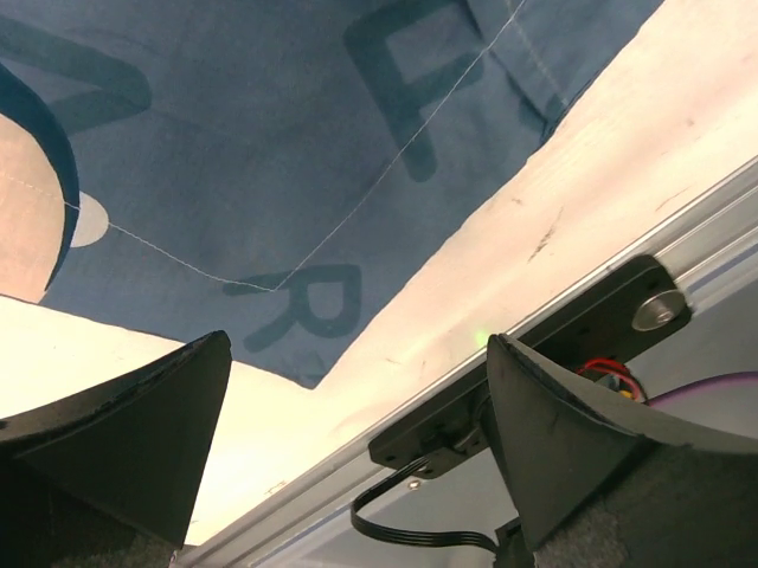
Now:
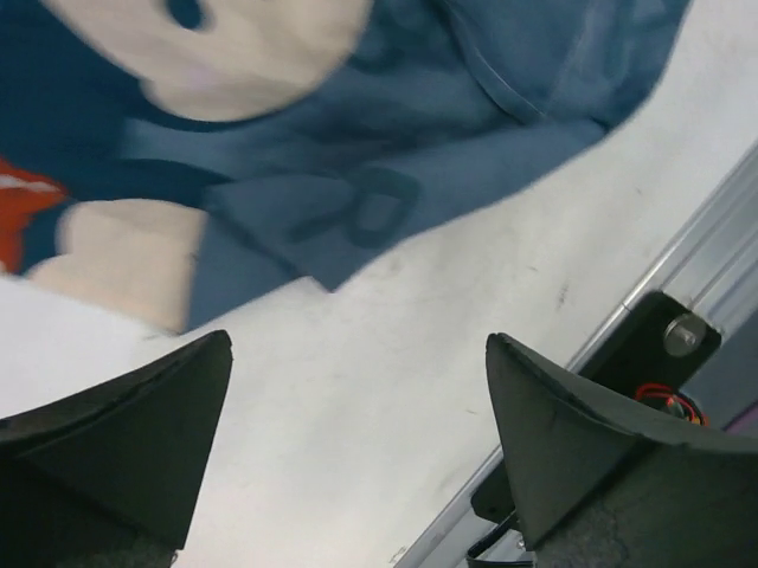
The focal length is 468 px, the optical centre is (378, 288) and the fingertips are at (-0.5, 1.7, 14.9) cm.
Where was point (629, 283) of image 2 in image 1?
[623, 240]
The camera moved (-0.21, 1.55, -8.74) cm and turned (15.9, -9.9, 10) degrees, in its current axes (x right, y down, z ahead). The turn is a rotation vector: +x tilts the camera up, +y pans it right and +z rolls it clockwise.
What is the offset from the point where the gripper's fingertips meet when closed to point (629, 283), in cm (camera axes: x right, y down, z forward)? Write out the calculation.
Same point in image 1: (623, 240)
Lens distortion: small
With the camera's turn undone = (623, 240) rotated by (-15.9, 9.9, -10) degrees = (734, 318)
Disparity in x = 734 − 629 = 105 px
Pixels from centre = 734 − 378 = 356 px
Depth = (focal length × move right − pixels from centre × move ahead) ÷ disparity = (468 × (-0.21) − 356 × (-8.74)) ÷ 105 = (-98.28 − (-3111.44)) ÷ 105 = 3013.16 ÷ 105 = 28.7 cm
Right of the camera = (x − centre x) × depth ÷ focal length = (629 − 378) × 28.7 ÷ 468 = 15.4 cm
Down from the camera = (y − centre y) × depth ÷ focal length = (283 − 288) × 28.7 ÷ 468 = -0.3 cm
From the fingertips = (right, down, depth) − fingertips = (15.4, -0.3, 28.7) − (-0.5, 1.7, 14.9) = (15.9, -2.0, 13.8) cm
Between the fingers? no
